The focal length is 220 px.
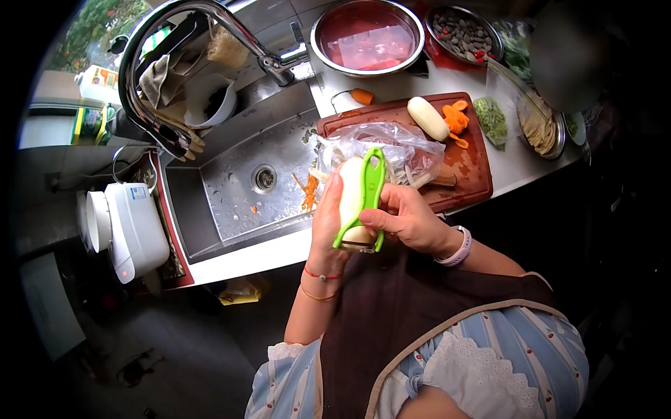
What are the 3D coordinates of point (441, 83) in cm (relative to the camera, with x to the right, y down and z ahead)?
(25.1, -32.1, 44.7)

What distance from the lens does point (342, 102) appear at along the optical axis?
1.604 ft

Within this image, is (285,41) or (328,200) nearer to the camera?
(328,200)

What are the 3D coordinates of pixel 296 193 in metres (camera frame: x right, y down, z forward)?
(-0.168, -0.049, 0.749)

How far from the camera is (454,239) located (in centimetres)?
24.4

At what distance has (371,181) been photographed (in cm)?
25.2

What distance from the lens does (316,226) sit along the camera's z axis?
0.936 feet

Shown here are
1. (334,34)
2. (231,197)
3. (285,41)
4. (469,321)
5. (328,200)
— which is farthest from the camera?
(231,197)

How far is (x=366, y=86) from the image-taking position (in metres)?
0.475

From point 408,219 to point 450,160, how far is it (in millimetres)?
311

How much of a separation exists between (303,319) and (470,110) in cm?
58.1

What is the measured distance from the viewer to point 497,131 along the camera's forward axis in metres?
0.423

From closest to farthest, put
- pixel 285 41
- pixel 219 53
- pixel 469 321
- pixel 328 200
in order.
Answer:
pixel 469 321
pixel 328 200
pixel 219 53
pixel 285 41

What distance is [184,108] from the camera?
41.9 centimetres

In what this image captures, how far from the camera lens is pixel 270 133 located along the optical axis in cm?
72.7

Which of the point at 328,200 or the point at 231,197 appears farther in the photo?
the point at 231,197

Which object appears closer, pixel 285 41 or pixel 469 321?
pixel 469 321

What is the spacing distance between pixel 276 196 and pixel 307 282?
0.518 meters

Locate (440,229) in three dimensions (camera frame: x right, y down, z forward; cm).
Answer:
(11.4, 2.6, 23.6)

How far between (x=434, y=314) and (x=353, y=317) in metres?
0.101

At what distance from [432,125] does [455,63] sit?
0.251 m

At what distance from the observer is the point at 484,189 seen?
0.452 metres

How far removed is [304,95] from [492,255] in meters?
0.638
